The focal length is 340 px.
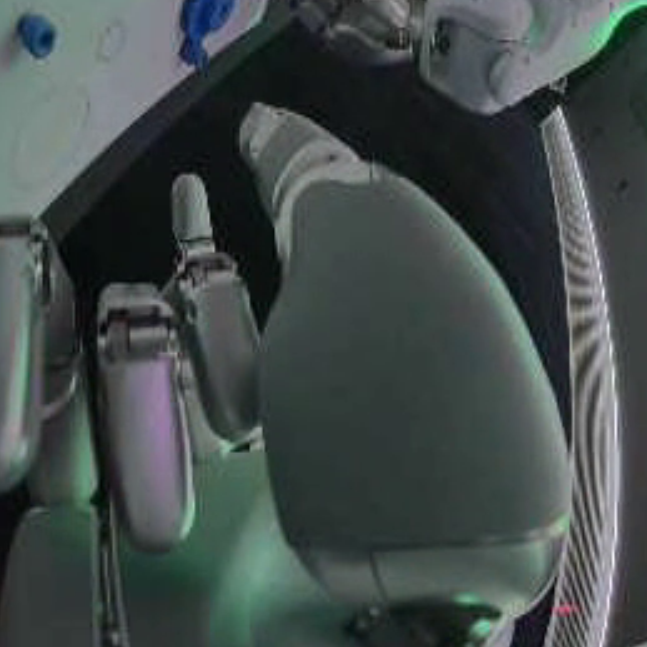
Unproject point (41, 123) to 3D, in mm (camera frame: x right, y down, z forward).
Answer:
(-156, -84, 129)

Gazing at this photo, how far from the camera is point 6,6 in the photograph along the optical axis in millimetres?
65

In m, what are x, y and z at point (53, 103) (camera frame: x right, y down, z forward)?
(-0.149, -0.093, 0.130)

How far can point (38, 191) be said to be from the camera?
0.524 feet

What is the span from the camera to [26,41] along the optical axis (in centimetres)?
7.5

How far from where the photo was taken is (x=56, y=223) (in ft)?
0.71

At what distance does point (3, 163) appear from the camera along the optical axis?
0.12m

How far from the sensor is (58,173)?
0.17m

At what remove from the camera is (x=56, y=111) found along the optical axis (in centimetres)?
13.5

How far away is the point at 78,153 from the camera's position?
0.18 m

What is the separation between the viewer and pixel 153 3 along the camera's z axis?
0.509ft
